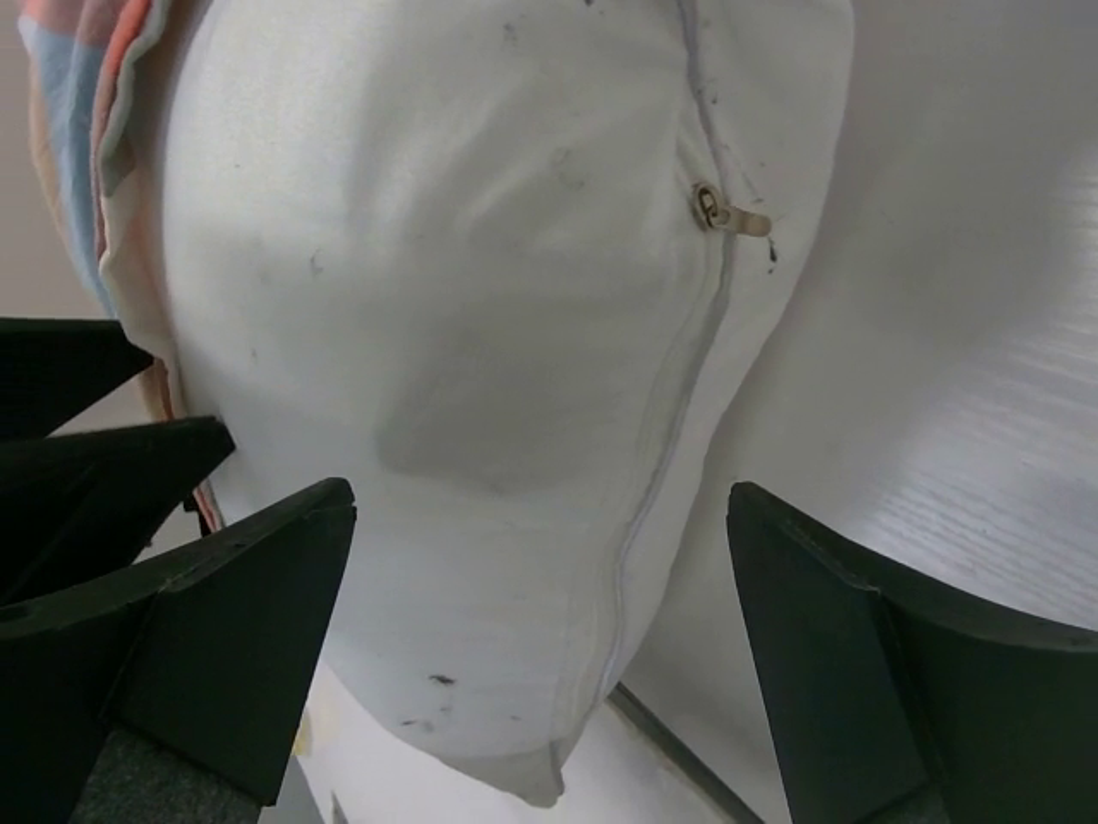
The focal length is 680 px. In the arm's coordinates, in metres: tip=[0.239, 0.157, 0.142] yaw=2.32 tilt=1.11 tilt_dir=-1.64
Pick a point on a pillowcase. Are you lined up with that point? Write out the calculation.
Pillowcase: pixel (69, 69)
Where the gripper would land if it went straight down: (661, 469)
Offset right in the picture ≈ -0.121 m
Offset up in the picture ≈ 0.106 m
Picture right, in the arm's axes = (cos(yaw), sin(yaw)) = (cos(2.32), sin(2.32)) = (-0.681, 0.732)
Picture up, in the arm's axes = (-sin(yaw), cos(yaw)) = (-0.732, -0.681)
Move = offset right × picture right + offset up × picture up = -0.121 × (-0.681, 0.732) + 0.106 × (-0.732, -0.681) = (0.005, -0.161) m
Goal = tip + move = (0.239, 0.157) + (0.005, -0.161) = (0.244, -0.004) m
Length of the move = √(0.005² + (-0.161)²) = 0.161 m
Lined up (within 0.02 m)? 0.161 ≥ 0.02, so no
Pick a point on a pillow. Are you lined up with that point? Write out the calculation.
Pillow: pixel (464, 292)
Where the gripper would land if it went straight down: (661, 469)
Offset right in the picture ≈ -0.007 m
Offset up in the picture ≈ 0.044 m
Picture right, in the arm's axes = (cos(yaw), sin(yaw)) = (cos(2.32), sin(2.32)) = (-0.681, 0.732)
Picture up, in the arm's axes = (-sin(yaw), cos(yaw)) = (-0.732, -0.681)
Move = offset right × picture right + offset up × picture up = -0.007 × (-0.681, 0.732) + 0.044 × (-0.732, -0.681) = (-0.027, -0.035) m
Goal = tip + move = (0.239, 0.157) + (-0.027, -0.035) = (0.212, 0.122) m
Length of the move = √((-0.027)² + (-0.035)²) = 0.044 m
Lined up (within 0.02 m)? 0.044 ≥ 0.02, so no
